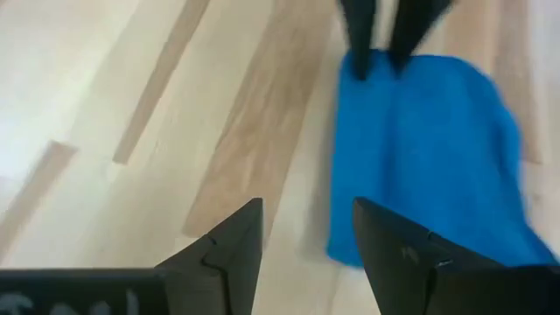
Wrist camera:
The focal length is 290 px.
[request] State the lateral offset of the blue microfiber towel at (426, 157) with respect to the gripper tips.
1. 3.2 in to the right
2. 3.2 in to the left
[reply] 1
[request] How far does the TCP still need to travel forward to reach the level of the blue microfiber towel?
1. 8.5 in
2. 1.5 in
3. 4.8 in
4. 2.7 in
[reply] 4
